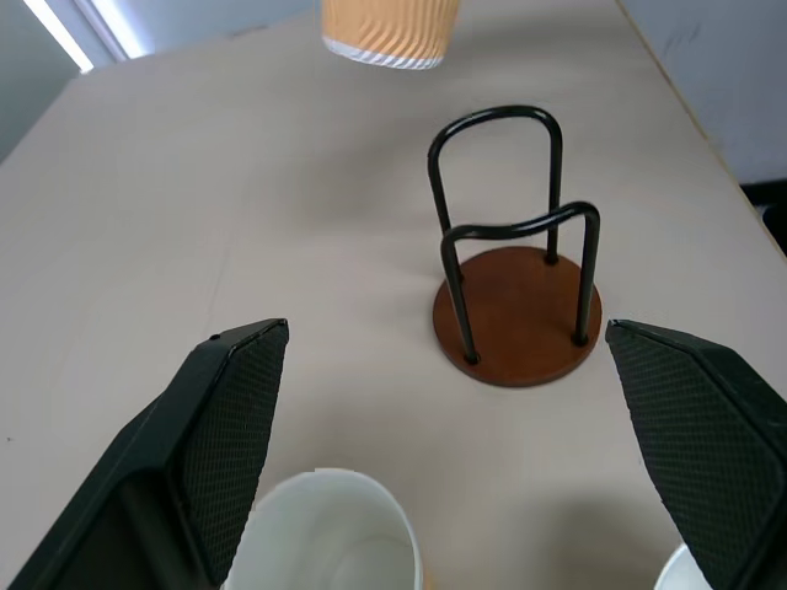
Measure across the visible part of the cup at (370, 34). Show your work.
Physical size ≈ 5.6 cm
Edges: (324, 34), (450, 34)
Apparent size = 450 - 324 = 126 px
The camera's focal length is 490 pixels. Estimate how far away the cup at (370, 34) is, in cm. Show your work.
Distance from the camera = focal length · physical size / apparent size = 490 · 5.6 / 126 = 21.8 cm
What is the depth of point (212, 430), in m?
0.07
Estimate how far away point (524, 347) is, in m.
0.29
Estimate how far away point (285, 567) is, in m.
0.20
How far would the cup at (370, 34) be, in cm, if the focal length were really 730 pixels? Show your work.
Distance from the camera = focal length · physical size / apparent size = 730 · 5.6 / 126 = 32.4 cm
